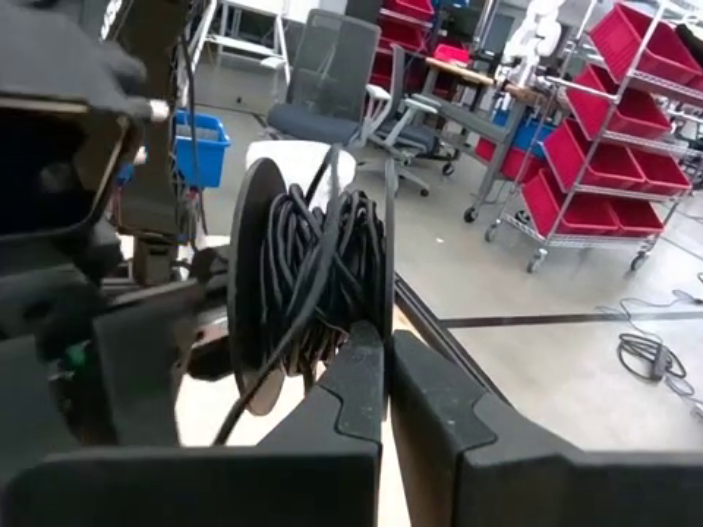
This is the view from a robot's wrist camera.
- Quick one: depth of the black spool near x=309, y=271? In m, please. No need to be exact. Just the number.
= 0.12
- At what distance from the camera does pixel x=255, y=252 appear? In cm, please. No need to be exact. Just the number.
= 12
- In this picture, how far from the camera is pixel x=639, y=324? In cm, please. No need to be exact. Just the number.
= 283
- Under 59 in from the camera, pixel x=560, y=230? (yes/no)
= no
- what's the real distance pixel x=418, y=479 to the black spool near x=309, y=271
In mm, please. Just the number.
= 59
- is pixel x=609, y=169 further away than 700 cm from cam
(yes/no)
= no
